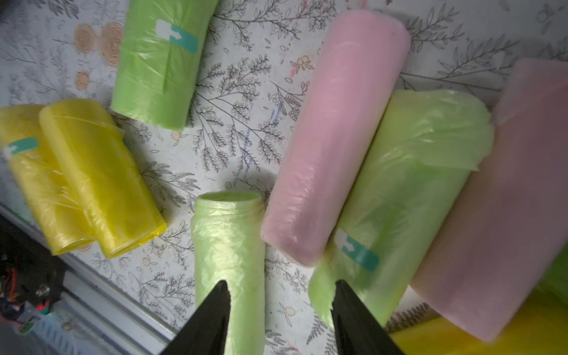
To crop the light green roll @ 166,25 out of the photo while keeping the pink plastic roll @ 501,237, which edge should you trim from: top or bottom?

Top

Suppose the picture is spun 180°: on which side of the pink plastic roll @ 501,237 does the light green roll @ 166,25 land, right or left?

Right

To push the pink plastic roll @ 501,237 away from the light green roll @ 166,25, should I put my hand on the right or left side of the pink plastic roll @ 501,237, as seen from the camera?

Left

